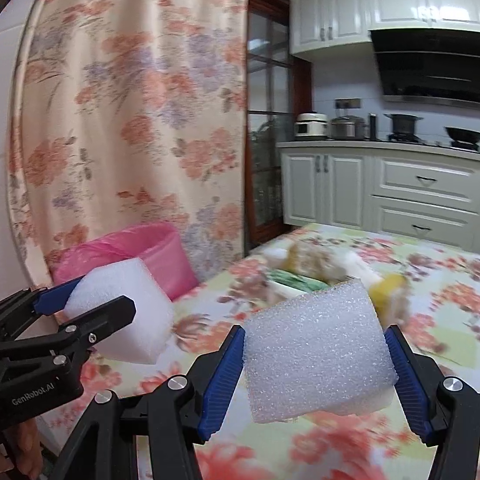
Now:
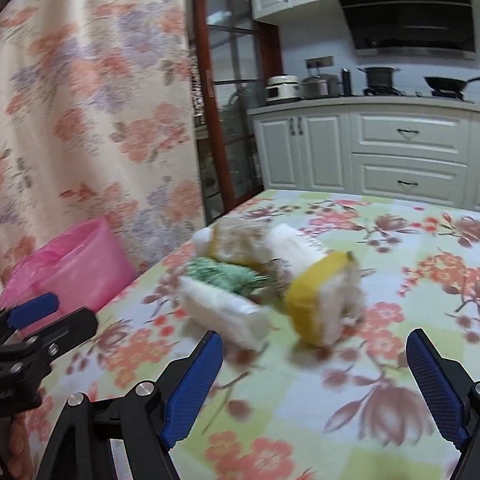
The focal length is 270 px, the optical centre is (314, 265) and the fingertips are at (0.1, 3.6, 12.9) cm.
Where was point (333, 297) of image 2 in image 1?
[396, 303]
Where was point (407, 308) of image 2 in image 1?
[436, 318]
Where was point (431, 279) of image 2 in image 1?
[452, 301]
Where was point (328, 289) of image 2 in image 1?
[394, 296]
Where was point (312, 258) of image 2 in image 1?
[373, 278]
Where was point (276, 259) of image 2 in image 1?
[347, 276]
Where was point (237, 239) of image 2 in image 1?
[311, 259]
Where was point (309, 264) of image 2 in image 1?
[373, 282]
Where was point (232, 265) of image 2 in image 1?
[309, 278]
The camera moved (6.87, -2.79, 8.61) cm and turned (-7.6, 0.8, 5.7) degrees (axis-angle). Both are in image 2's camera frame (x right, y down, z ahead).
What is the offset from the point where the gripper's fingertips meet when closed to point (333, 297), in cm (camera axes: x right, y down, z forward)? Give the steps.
In image 1: (396, 303)
Lens distortion: too large to triangulate
Depth by eye ≈ 18.5 cm
Right of the camera = (x − centre x) × depth / focal length = (333 − 314) × 18.5 / 270 = 1.3 cm
Down from the camera = (y − centre y) × depth / focal length = (297 − 265) × 18.5 / 270 = 2.2 cm
From the fingertips = (right, down, depth) − fingertips = (1.3, 2.2, 18.5) − (0.1, 3.6, 12.9) = (1.2, -1.4, 5.6) cm
Between the fingers? no
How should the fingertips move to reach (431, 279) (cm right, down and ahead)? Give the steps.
In image 1: (452, 301)
Lens distortion: too large to triangulate
Depth by eye ≈ 25.2 cm
Right of the camera ≈ 11.7 cm
Down from the camera ≈ 1.4 cm
From the fingertips = (right, down, depth) − fingertips = (11.7, 1.4, 25.2) − (0.1, 3.6, 12.9) = (11.6, -2.2, 12.3) cm
Between the fingers? no
